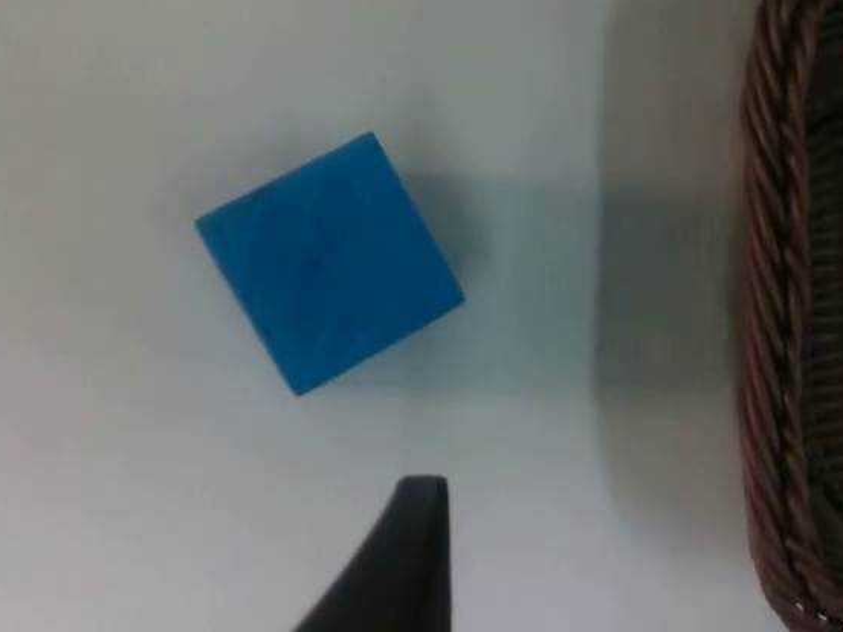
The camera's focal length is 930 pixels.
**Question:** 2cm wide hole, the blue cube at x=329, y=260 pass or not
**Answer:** No.

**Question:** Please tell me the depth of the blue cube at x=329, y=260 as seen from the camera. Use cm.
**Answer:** That's 23.1cm.

